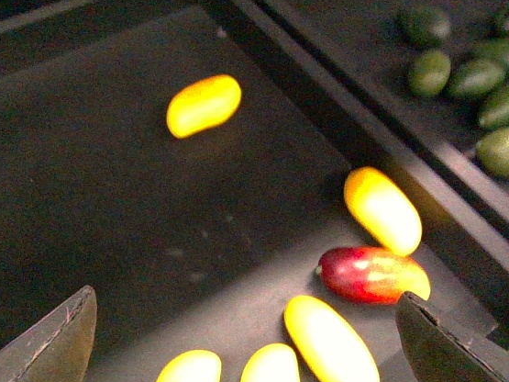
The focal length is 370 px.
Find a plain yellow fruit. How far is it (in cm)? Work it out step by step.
Location: (330, 346)
Edges: (310, 367), (356, 333)
Span in the image = √((356 - 310)² + (367 - 333)²) = 57 px
True span ≈ 5.7 cm
Depth = focal length · true span / span in the image = 370 · 5.7 / 57 = 37.0 cm
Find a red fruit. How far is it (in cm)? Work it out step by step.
Location: (365, 275)
Edges: (315, 272), (427, 278)
Span in the image = √((427 - 315)² + (278 - 272)²) = 112 px
True span ≈ 11.9 cm
Depth = focal length · true span / span in the image = 370 · 11.9 / 112 = 39.3 cm
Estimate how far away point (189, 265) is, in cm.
45.9
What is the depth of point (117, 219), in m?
0.495
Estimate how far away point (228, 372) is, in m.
0.391
